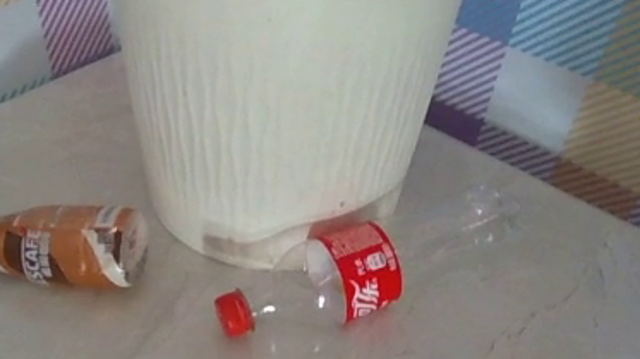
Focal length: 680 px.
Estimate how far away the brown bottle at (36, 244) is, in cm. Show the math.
Physical span: about 5.3 cm
Opposite edges: (36, 208), (36, 282)
Apparent span = 282 - 208 = 74 px
Distance from the camera = focal length * physical span / apparent span = 680 * 5.3 / 74 = 48.7 cm
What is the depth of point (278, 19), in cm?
37.0
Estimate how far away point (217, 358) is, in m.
0.47
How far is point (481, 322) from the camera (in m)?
0.51
